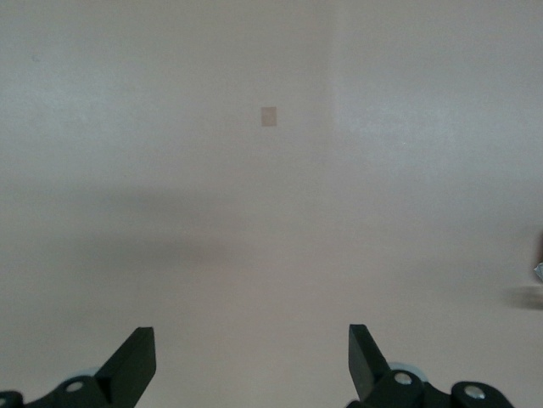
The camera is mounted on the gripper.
please estimate depth for point (372, 310)
[a] 56.2 cm
[b] 113.6 cm
Answer:
[a] 56.2 cm
please estimate depth for point (44, 244)
[a] 139.4 cm
[b] 54.3 cm
[c] 33.9 cm
[d] 87.0 cm
Answer:
[b] 54.3 cm
please estimate depth for point (238, 297)
[a] 114.8 cm
[b] 55.8 cm
[c] 27.1 cm
[d] 236.1 cm
Answer:
[b] 55.8 cm
please estimate depth for point (505, 36)
[a] 83.9 cm
[b] 48.9 cm
[c] 28.5 cm
[d] 16.6 cm
Answer:
[b] 48.9 cm
please estimate depth for point (206, 121)
[a] 207.3 cm
[b] 51.1 cm
[c] 102.9 cm
[d] 417.6 cm
Answer:
[b] 51.1 cm
please estimate depth for point (220, 113)
[a] 23.6 cm
[b] 50.9 cm
Answer:
[b] 50.9 cm
